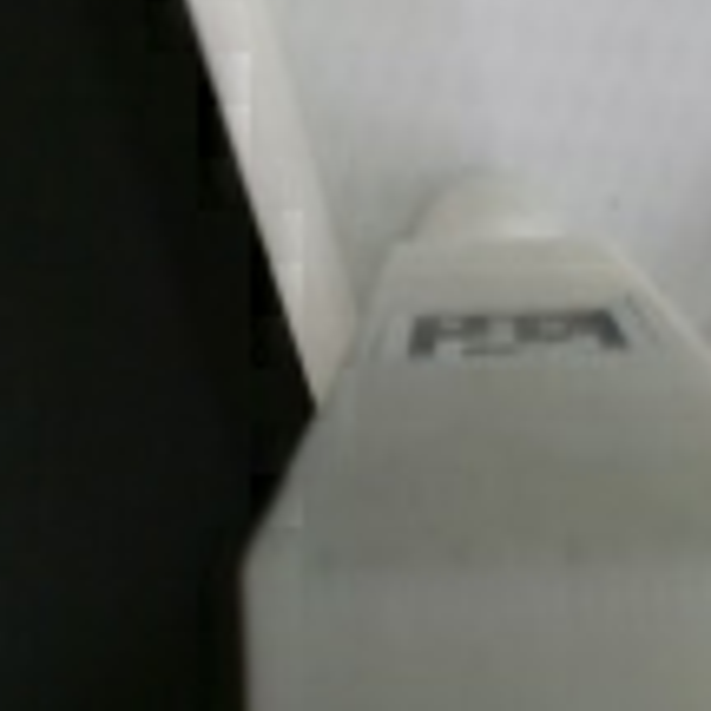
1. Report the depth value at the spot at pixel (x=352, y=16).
181 mm
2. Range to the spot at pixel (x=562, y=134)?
182 mm
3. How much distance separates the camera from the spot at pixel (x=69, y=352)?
191 mm
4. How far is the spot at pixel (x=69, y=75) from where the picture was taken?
185 mm
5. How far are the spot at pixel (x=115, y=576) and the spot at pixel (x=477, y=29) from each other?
86 mm
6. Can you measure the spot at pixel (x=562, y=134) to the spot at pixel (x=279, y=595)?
133 mm
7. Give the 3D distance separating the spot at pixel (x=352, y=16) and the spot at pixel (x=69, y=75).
48 mm
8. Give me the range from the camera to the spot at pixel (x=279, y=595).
59 mm
